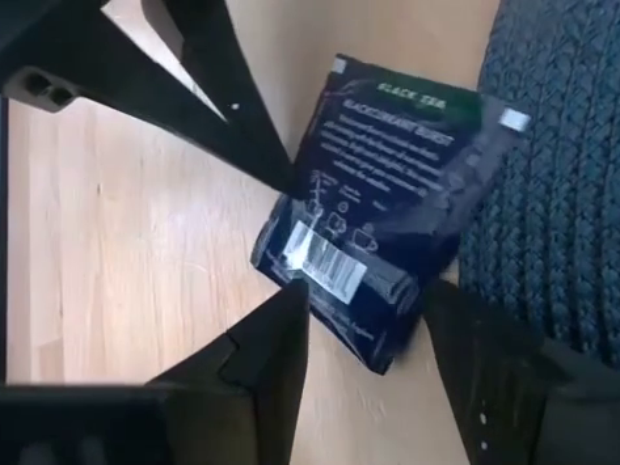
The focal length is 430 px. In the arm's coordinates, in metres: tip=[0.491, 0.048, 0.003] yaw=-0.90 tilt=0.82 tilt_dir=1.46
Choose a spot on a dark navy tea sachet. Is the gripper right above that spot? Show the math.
Dark navy tea sachet: pixel (374, 211)
Spot straight below the gripper: (383, 308)
Offset right in the image ≈ -0.002 m
Offset up in the image ≈ 0.025 m
Image right, in the arm's axes = (cos(yaw), sin(yaw)) = (cos(-0.90), sin(-0.90)) = (0.622, -0.783)
Image up, in the arm's axes = (-sin(yaw), cos(yaw)) = (0.783, 0.622)
Move = offset right · image right + offset up · image up = -0.002 · (0.622, -0.783) + 0.025 · (0.783, 0.622) = (0.018, 0.017) m
Target = tip + move = (0.491, 0.048) + (0.018, 0.017) = (0.509, 0.065) m
Length of the move = √(0.018² + 0.017²) = 0.025 m
Lined up (within 0.02 m)? 0.025 ≥ 0.02, so no
